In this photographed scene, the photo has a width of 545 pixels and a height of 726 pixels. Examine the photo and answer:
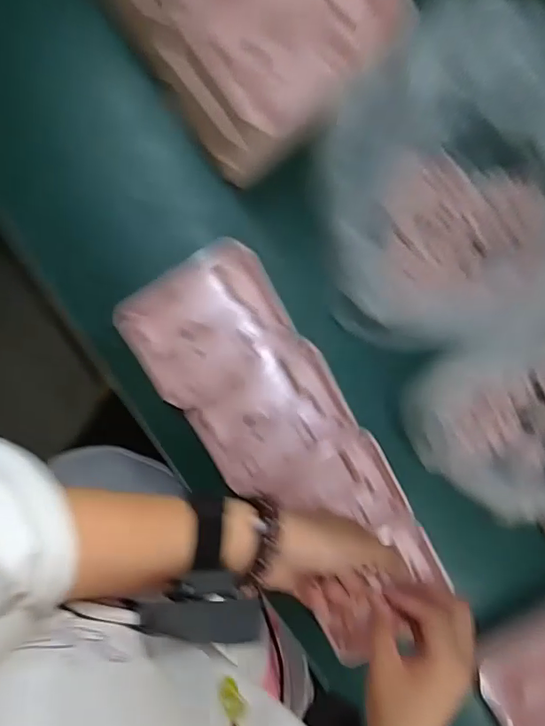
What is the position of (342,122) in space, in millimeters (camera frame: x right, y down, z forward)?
(51, -182, 454)

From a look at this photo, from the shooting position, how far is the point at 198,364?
1.574ft

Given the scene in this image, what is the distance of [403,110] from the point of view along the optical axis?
17.74 inches

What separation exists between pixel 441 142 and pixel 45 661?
46.8cm

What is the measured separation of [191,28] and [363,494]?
389 mm

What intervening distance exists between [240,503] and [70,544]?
108 mm

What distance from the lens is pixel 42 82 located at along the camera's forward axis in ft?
1.837

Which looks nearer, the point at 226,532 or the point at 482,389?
the point at 226,532

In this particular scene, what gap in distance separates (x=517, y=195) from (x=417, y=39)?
0.154 m

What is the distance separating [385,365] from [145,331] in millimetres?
230

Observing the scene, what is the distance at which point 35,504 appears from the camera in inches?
9.86

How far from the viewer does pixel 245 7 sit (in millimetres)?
393

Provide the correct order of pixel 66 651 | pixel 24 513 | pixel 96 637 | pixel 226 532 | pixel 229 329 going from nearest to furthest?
pixel 66 651
pixel 96 637
pixel 24 513
pixel 226 532
pixel 229 329

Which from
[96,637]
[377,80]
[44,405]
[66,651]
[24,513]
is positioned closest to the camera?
[66,651]

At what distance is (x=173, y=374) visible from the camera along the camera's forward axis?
470mm

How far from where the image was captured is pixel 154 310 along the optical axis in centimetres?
46.6

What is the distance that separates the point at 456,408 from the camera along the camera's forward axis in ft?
1.625

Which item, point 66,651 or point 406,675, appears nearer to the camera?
point 66,651

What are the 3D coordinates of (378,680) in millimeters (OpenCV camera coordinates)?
(70, 211, 314)

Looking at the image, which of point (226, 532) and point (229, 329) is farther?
point (229, 329)

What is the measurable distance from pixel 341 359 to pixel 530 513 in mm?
220

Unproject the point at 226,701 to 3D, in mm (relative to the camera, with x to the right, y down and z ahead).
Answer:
(-24, 183, 246)

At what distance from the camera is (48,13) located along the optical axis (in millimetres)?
545
